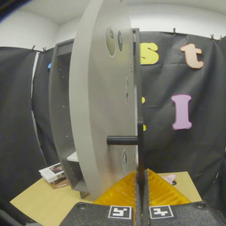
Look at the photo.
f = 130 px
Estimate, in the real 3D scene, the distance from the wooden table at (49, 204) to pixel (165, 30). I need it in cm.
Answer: Roughly 173.0 cm in a straight line.
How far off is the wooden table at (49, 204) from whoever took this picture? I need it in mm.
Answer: 497 mm, roughly.
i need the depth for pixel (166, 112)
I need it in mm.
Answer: About 906 mm from the camera.
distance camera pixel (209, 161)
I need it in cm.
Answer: 83.0 cm.
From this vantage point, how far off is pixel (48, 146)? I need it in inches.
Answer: Its depth is about 44.4 in.
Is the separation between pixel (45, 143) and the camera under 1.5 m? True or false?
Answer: True.
